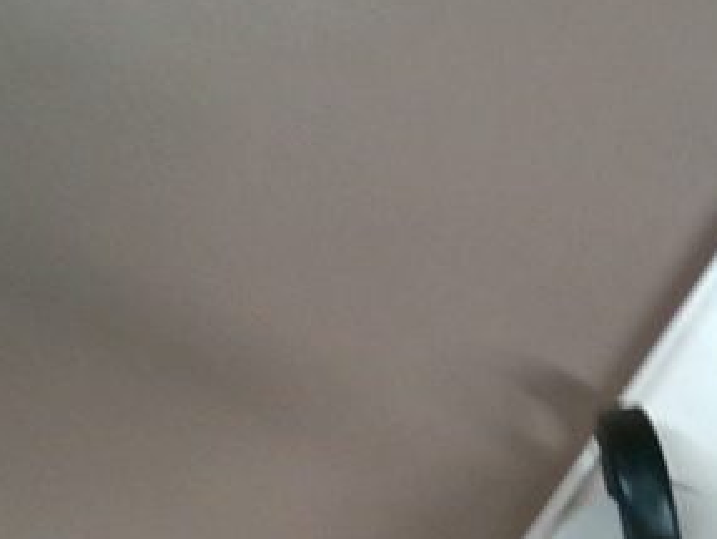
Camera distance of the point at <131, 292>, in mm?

Estimated at 351 millimeters.

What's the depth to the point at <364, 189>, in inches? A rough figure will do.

13 inches from the camera.

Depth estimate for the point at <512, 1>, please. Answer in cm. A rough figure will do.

32 centimeters.

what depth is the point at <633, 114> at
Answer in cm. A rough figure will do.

32 centimeters, roughly.

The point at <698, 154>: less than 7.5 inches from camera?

no

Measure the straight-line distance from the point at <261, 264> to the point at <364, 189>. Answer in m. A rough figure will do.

They're about 0.04 meters apart.

